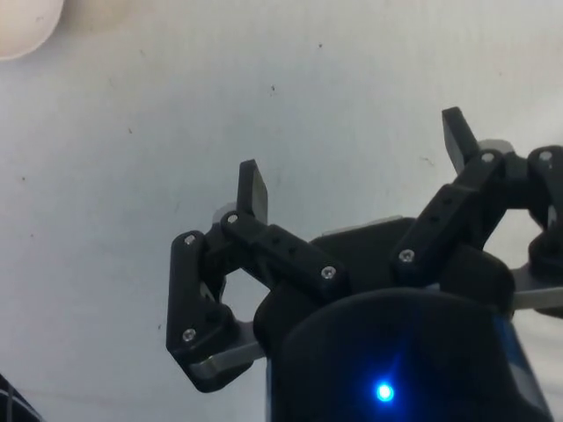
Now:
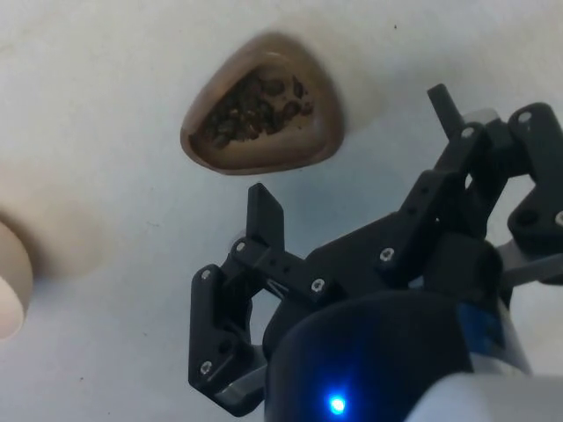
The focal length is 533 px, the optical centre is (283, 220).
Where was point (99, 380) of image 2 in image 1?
[44, 185]
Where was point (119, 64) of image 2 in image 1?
out of view
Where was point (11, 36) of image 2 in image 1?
out of view
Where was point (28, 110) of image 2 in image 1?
out of view
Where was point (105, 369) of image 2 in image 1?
[58, 171]
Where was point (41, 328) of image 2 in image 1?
[9, 96]
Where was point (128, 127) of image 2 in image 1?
out of view
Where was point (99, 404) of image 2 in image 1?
[27, 220]
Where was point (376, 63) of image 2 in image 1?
out of view
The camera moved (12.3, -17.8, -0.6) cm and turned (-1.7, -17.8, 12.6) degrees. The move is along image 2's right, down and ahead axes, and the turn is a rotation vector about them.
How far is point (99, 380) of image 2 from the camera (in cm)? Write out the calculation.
Same point in image 1: (44, 185)
Lens distortion: small
With the camera's turn undone = (44, 185) rotated by (1.7, 17.8, -12.6) degrees = (219, 204)
Disparity in y = 204 - 380 = -176 px
Pixels from centre = 204 - 220 = -16 px
Depth = (focal length * move down - pixels from centre * move ahead) / disparity = (533 * (-17.8) - (-16) * (-0.6)) / (-176) = (-9487.4 - 9.6) / (-176) = -9497 / (-176) = 54.0 cm
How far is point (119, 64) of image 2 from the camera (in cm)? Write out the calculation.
Same point in image 1: out of view, so can't triangulate
Estimated depth: about 30.5 cm
